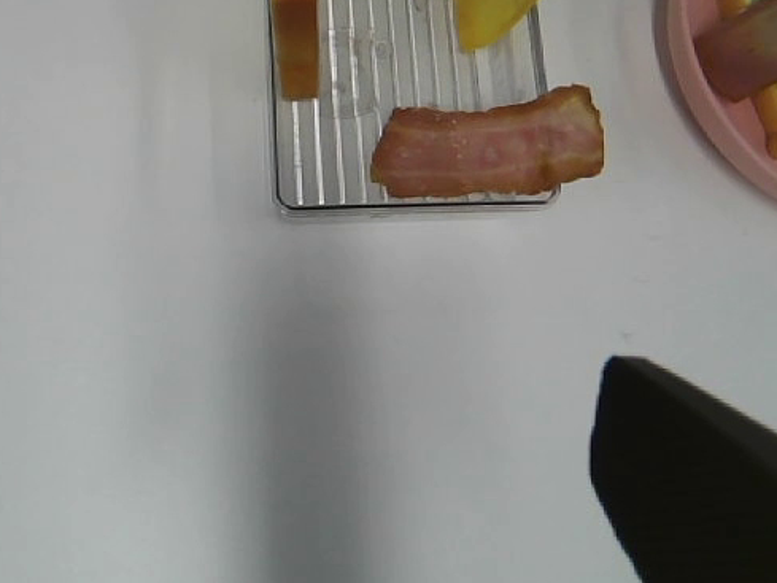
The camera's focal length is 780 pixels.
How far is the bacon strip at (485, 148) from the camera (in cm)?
38.2
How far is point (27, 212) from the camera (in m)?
0.390
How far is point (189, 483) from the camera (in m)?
0.368
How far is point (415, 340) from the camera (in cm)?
39.2
